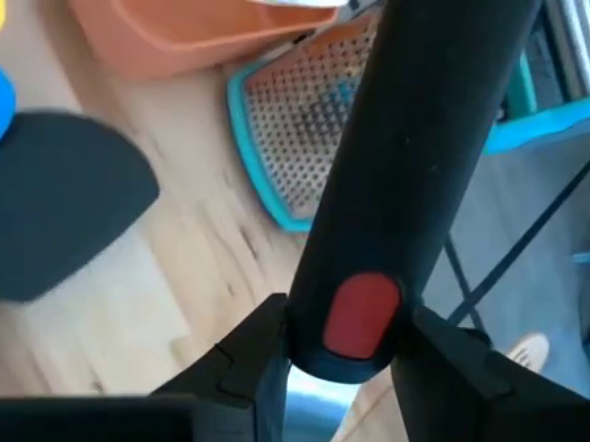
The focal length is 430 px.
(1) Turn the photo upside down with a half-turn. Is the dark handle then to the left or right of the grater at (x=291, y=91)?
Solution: left
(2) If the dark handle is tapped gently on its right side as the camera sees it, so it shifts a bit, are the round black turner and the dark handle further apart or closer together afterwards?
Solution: closer together
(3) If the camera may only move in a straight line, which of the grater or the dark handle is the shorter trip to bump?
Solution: the dark handle
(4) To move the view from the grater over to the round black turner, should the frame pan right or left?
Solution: left
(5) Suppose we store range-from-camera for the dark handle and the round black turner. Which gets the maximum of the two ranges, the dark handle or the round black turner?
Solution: the round black turner
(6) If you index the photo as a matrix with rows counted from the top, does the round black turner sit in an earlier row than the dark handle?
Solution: no
